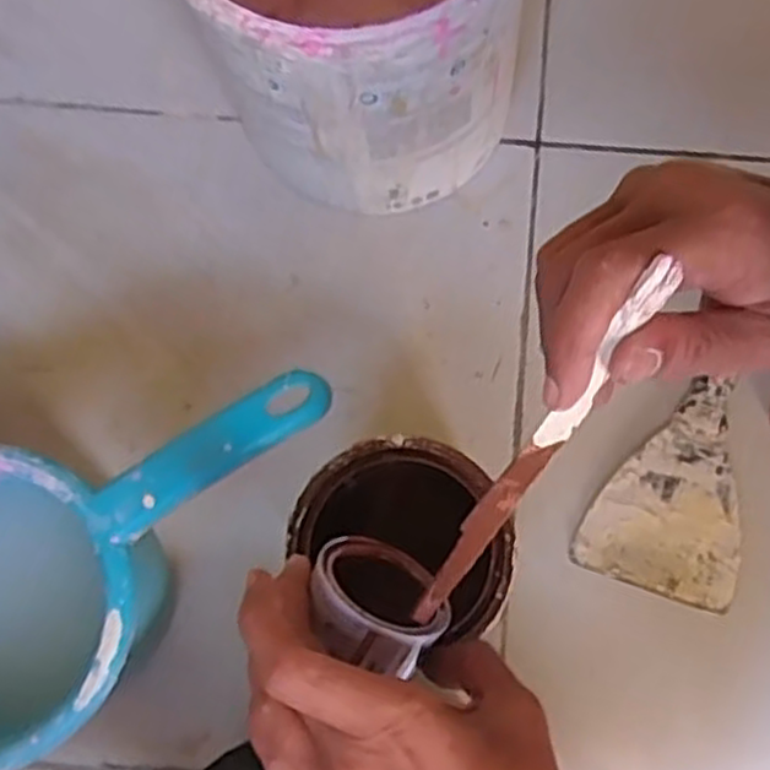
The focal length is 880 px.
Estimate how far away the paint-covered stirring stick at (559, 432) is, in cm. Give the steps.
Edges: (675, 261), (415, 619)
Actual size ≈ 14.2 cm
Size in the image = sqrt((675 - 415)^2 + (619 - 261)^2) = 442 px
Depth = focal length * actual size / size in the image = 880 * 14.2 / 442 = 28.3 cm
